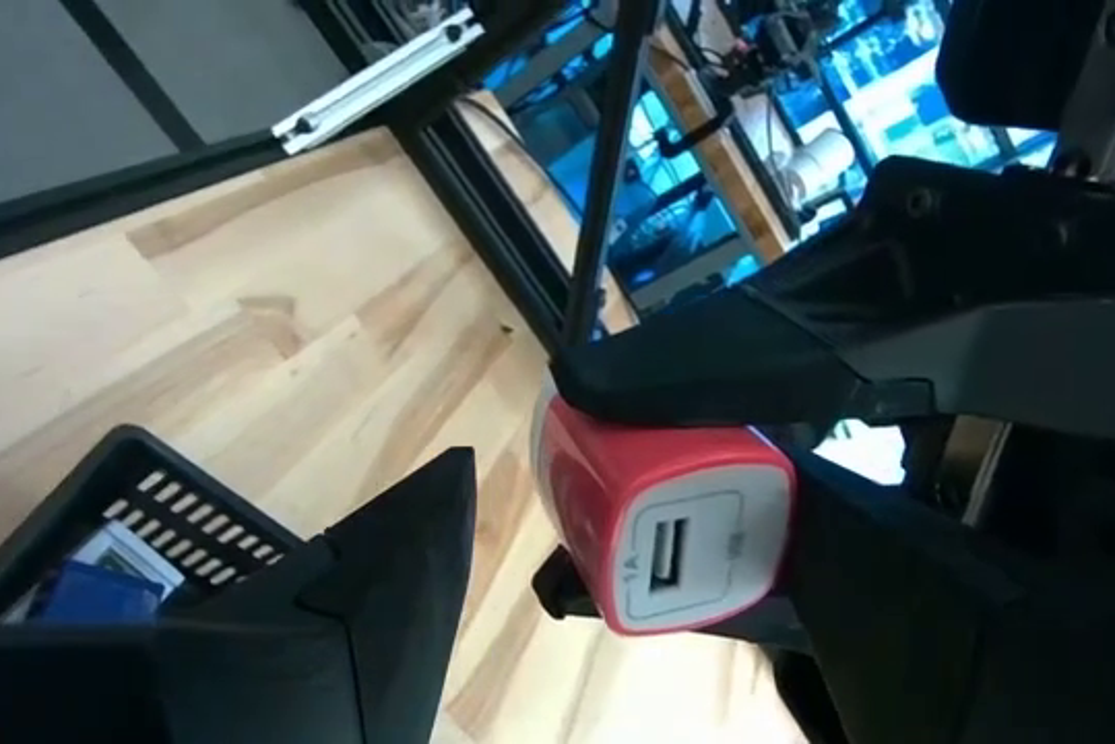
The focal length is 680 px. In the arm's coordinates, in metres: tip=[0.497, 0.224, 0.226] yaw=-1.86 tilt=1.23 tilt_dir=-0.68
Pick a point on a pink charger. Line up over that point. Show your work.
Pink charger: at (667, 499)
Where the gripper would land: (635, 481)
Offset right in the image: about -0.012 m (measured parallel to the ground, though from here the point appears right of the landing spot)
Offset up in the image: about -0.013 m
Image right, in the arm's axes = (cos(yaw), sin(yaw)) = (cos(-1.86), sin(-1.86)) = (-0.285, -0.958)
Image up, in the arm's axes = (-sin(yaw), cos(yaw)) = (0.958, -0.285)
Move = offset right * image right + offset up * image up = -0.012 * (-0.285, -0.958) + (-0.013) * (0.958, -0.285) = (-0.009, 0.015) m
Target = tip + move = (0.497, 0.224) + (-0.009, 0.015) = (0.488, 0.239) m
Distance to move = sqrt((-0.009)^2 + 0.015^2) = 0.017 m
Lined up before moving (within 0.02 m)? 0.017 < 0.02, so yes
